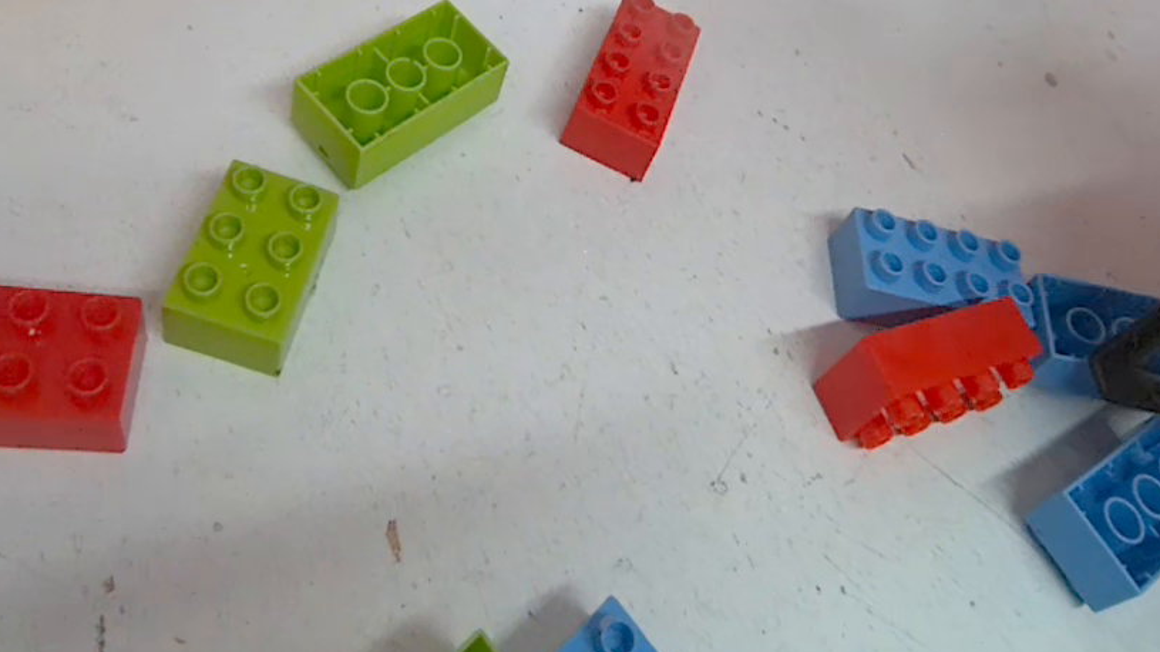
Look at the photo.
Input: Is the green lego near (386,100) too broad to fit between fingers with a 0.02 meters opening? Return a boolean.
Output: true
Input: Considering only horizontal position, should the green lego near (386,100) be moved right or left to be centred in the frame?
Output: right
